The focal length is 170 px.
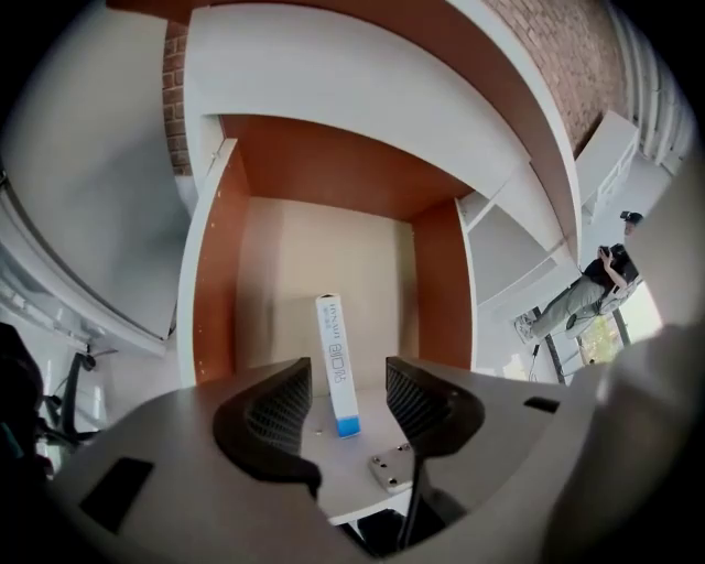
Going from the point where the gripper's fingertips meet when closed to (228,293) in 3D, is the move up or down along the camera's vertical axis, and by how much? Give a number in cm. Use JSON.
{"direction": "up", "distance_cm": 3.9}

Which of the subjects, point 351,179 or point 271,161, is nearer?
point 271,161

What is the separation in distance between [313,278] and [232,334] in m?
0.12

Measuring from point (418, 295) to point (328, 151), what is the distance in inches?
8.93

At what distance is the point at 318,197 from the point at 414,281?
188 millimetres

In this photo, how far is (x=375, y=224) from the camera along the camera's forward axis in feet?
0.81

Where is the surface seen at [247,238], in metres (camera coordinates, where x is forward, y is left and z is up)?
(0.189, 0.133, 0.054)

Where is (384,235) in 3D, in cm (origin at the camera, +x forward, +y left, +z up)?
(24.8, -5.1, 7.0)

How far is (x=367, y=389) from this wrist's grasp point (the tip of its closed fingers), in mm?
141

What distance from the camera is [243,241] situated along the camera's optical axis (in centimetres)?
18.7

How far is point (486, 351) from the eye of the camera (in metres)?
0.35

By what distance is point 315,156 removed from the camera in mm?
142

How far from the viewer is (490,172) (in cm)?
12.2

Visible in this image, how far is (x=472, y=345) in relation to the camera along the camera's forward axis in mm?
164

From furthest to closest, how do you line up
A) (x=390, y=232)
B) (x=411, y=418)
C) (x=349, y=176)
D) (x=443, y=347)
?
(x=390, y=232) > (x=443, y=347) > (x=349, y=176) > (x=411, y=418)

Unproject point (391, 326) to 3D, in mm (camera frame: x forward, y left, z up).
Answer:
(231, -58, -67)

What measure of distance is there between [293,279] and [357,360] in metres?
0.14

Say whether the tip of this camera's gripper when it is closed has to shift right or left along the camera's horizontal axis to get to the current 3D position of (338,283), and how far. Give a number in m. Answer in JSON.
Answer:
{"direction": "left", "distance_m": 0.025}

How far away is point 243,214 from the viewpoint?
0.586 feet

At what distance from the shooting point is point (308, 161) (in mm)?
147

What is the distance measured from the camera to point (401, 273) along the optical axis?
0.810 feet

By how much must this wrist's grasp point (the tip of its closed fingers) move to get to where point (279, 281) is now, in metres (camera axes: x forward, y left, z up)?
(0.085, 0.097, 0.052)

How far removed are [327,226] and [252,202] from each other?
0.11m

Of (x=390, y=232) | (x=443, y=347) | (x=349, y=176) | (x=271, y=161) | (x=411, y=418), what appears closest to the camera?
(x=411, y=418)

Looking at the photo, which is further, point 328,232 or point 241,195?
point 328,232

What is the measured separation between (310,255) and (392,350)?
17.8 cm

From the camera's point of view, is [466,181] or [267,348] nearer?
[466,181]
